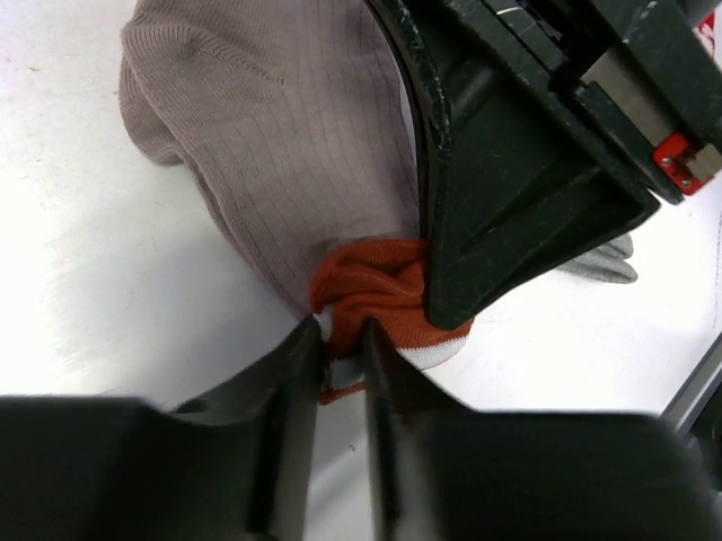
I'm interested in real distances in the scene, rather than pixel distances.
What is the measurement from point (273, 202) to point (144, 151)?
4.1 centimetres

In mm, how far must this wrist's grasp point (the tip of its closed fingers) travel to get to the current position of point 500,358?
91

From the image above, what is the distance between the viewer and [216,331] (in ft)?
0.46

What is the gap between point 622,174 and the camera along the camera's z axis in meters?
0.11

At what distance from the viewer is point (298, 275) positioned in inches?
5.88

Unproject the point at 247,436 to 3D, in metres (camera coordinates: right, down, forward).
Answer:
(-0.013, 0.019, 0.052)

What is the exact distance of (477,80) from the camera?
0.10 metres

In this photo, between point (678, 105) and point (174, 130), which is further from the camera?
point (174, 130)

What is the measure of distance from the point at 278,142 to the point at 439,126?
0.06m

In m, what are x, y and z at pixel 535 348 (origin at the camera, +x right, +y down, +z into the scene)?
(0.086, 0.037, 0.214)

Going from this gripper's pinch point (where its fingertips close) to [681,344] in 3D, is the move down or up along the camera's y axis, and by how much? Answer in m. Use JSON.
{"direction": "down", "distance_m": 0.029}

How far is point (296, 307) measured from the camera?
15.1 cm

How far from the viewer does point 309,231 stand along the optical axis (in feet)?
0.49

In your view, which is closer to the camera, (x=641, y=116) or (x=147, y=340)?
(x=641, y=116)

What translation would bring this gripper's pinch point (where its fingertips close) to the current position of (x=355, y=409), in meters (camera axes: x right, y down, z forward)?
(0.005, 0.033, 0.014)

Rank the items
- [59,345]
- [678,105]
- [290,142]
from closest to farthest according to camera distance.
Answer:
[678,105], [59,345], [290,142]

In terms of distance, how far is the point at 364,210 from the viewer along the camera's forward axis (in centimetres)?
16.2

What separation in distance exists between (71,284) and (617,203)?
15.3 centimetres

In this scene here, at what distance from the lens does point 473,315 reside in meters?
0.15

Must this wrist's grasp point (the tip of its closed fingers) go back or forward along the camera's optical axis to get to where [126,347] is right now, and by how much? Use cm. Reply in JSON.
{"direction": "back", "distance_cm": 2.2}

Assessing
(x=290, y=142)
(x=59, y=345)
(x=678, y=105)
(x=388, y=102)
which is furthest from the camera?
(x=388, y=102)

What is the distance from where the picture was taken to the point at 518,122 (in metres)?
0.11

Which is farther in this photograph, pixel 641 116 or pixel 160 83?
pixel 160 83

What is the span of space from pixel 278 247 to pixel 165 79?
0.06 metres

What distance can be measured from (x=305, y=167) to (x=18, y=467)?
12.9cm

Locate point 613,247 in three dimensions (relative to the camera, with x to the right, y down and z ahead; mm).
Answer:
(127, -13, 219)

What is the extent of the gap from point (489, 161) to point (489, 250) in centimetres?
2.8
